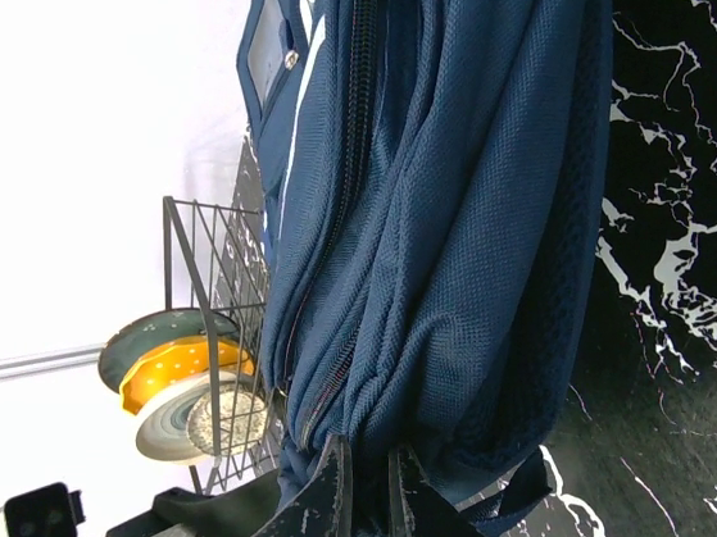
> Please compute the straight-line distance between the surface at (713, 474) and the surface at (414, 217). Tell me briefly.
Just about 0.078 m.
> Please compute the straight-line distance between the surface at (455, 237) and the surface at (490, 301). Tell me briefly.
Just about 0.016 m.
> Please compute the straight-line distance between the surface at (430, 201) and the surface at (653, 48). Tell me briefly.
Just about 0.159 m.
> What depth does the camera see the surface at (490, 301) at? Tell me briefly.
Somewhere near 0.106 m.
> Need depth of the surface at (430, 201) from the camera. Tell me briefly.
It's 0.105 m away.
> Camera-to-surface at (414, 217) range? Tell me briefly.
It's roughly 0.105 m from the lens.
